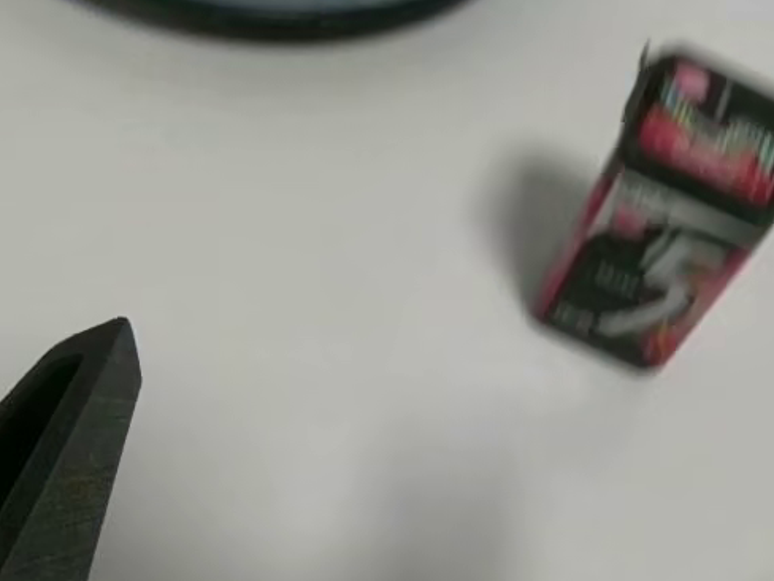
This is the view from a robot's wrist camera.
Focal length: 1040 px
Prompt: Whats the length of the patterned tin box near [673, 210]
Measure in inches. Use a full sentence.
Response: Measured along its longest side, the patterned tin box near [673, 210] is about 3.2 in.

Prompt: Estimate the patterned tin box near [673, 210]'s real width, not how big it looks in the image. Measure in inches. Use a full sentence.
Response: The width across the patterned tin box near [673, 210] works out to 1.6 in.

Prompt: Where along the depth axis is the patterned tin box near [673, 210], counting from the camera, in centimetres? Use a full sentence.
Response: The distance between the lens and the patterned tin box near [673, 210] is 23.9 cm.

